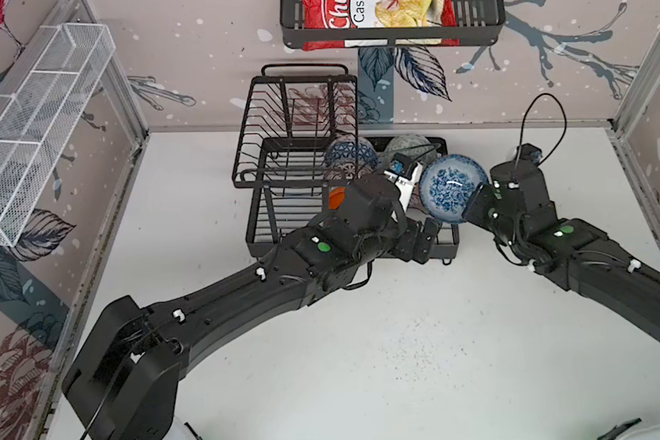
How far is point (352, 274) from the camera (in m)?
0.63
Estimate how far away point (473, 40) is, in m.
0.95
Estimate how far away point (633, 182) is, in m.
1.16
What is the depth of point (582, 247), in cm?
59.6
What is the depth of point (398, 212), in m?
0.63
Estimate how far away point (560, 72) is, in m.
1.19
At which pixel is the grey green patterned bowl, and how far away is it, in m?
(409, 144), 1.129 m
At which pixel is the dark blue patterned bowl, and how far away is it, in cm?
(351, 154), 114.0 cm
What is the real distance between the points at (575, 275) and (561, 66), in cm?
72.7
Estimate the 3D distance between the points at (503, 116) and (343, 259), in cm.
82.5
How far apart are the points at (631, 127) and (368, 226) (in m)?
0.94
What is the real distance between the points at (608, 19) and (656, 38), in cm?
12.0
